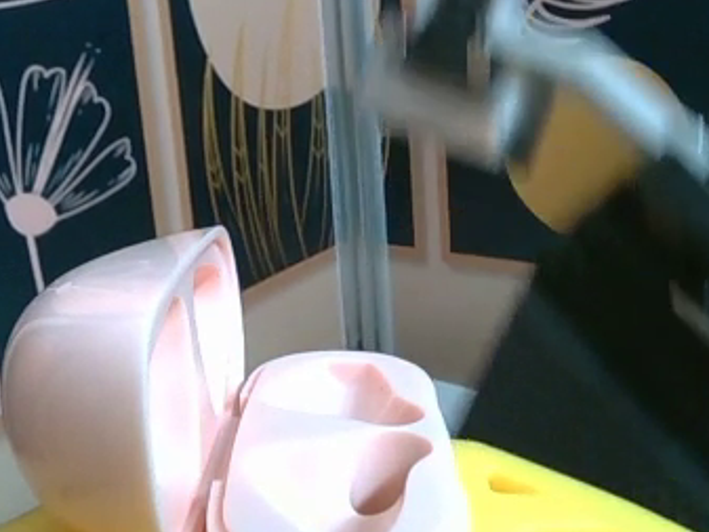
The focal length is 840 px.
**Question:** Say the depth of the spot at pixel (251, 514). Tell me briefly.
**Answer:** 0.065 m or so.

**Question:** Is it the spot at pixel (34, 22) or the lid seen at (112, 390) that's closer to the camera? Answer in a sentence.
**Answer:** The lid seen at (112, 390) is closest.

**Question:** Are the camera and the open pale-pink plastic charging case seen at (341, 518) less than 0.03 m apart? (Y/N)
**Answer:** N

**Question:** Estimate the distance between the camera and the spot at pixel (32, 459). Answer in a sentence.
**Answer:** Its depth is about 0.067 m.

